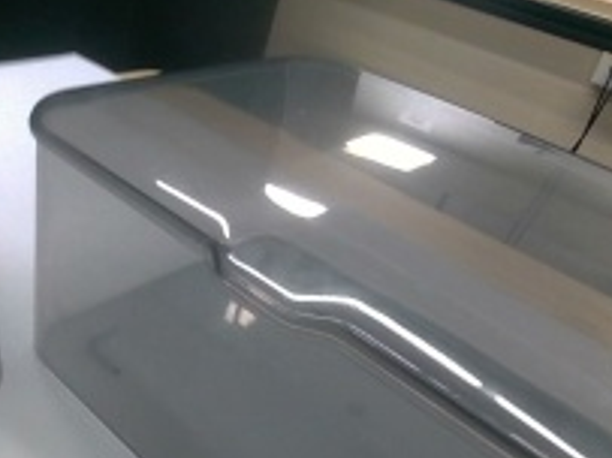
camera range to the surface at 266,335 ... 16 cm
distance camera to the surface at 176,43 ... 136 cm
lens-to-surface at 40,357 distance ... 25 cm
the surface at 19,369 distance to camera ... 24 cm
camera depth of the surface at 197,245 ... 17 cm
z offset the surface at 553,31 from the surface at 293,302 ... 86 cm
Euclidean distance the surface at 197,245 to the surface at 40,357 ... 12 cm
